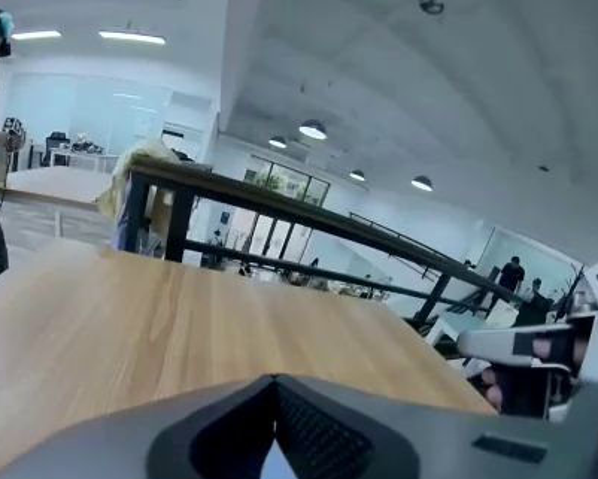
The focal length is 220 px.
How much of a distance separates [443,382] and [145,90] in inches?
224.23

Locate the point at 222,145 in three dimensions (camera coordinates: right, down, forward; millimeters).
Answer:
(-2140, -2782, 6150)

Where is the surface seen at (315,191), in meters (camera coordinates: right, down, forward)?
(0.548, -1.567, 7.418)

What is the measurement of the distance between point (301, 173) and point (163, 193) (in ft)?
21.99

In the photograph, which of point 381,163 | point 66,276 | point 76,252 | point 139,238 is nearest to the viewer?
point 66,276

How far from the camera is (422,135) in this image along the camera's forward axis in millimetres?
4865

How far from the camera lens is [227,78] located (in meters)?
2.52

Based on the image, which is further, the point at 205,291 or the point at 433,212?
the point at 433,212

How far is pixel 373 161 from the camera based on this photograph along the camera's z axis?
22.759ft

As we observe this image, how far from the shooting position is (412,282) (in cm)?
572.3

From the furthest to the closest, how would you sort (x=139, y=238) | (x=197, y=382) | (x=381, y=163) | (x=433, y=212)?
(x=381, y=163) → (x=433, y=212) → (x=139, y=238) → (x=197, y=382)

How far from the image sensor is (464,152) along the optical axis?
15.552 feet

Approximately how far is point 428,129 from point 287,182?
13.620 ft

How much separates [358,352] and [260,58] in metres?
5.14

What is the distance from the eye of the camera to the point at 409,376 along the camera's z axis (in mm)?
469

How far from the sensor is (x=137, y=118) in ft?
12.01

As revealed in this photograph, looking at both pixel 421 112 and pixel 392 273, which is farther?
pixel 392 273

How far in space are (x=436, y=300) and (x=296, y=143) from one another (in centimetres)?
632.6

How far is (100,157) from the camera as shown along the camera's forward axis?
2.75m

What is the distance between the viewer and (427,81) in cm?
319.5

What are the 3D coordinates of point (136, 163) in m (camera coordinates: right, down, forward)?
(-0.459, -0.233, 0.543)

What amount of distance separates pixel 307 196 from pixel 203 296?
7115mm

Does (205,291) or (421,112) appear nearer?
(205,291)
